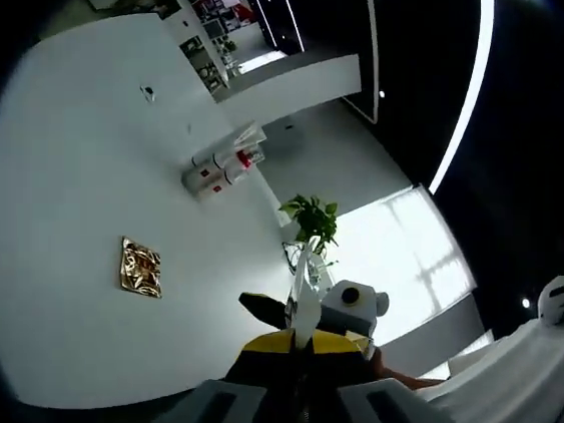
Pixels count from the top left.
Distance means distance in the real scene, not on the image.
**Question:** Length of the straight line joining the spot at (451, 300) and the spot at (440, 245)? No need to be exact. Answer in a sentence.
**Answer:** It comes to 0.8 m.

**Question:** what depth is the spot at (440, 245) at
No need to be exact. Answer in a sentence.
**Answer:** The camera is 2.2 m from the spot at (440, 245).

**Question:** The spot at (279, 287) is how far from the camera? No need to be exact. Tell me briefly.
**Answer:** Roughly 0.8 m.

